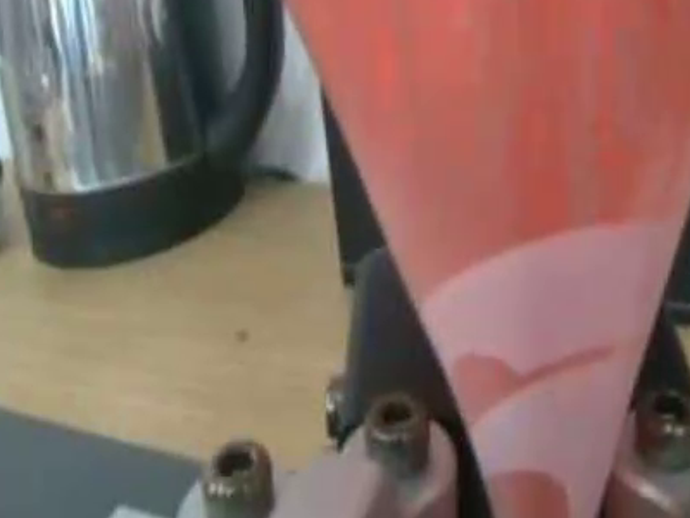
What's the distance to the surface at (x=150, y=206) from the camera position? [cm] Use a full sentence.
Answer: Looking through the camera, the surface at (x=150, y=206) is about 57.2 centimetres away.
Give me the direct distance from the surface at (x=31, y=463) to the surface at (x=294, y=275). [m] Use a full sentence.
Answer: The surface at (x=31, y=463) and the surface at (x=294, y=275) are 0.172 metres apart.
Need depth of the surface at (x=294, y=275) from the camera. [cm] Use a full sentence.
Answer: Relative to the camera, the surface at (x=294, y=275) sits at a depth of 52.1 centimetres.
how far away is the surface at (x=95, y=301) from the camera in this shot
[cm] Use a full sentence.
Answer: Relative to the camera, the surface at (x=95, y=301) sits at a depth of 53.8 centimetres.
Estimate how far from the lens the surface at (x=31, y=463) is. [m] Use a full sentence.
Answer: The surface at (x=31, y=463) is at a depth of 0.409 metres.
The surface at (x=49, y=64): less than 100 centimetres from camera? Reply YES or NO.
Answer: YES.
